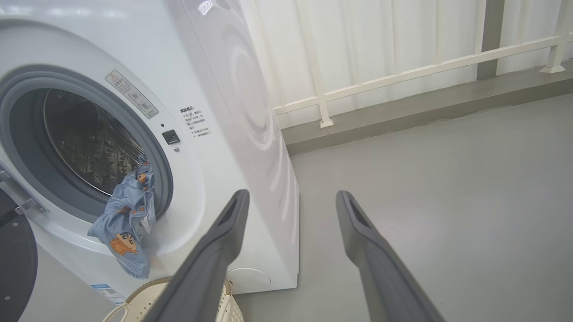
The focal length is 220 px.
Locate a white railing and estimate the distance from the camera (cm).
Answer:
(403, 74), 113.5 cm

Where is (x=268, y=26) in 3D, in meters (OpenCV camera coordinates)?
(-0.085, -0.757, 1.081)

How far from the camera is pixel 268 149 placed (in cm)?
56.7

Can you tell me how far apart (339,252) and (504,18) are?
4.477ft

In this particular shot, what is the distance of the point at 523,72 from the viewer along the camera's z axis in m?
1.115

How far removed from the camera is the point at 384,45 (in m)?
1.097

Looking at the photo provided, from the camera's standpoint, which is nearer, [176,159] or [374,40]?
[176,159]

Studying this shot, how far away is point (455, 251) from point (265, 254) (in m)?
0.475

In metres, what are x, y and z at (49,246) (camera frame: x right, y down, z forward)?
(-0.590, 0.171, 0.522)

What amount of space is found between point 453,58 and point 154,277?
5.214 feet

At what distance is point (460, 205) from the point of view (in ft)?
2.119

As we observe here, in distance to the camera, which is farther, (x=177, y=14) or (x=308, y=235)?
(x=308, y=235)

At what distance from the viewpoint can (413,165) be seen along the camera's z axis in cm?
86.7

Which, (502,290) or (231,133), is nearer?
(231,133)

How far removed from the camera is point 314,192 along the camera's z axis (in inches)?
36.38

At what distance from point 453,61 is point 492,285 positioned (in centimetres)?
112.2

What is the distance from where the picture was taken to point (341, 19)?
1051mm

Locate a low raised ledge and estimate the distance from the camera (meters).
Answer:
(403,111), 1.145 meters

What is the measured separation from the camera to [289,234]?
1.967 feet
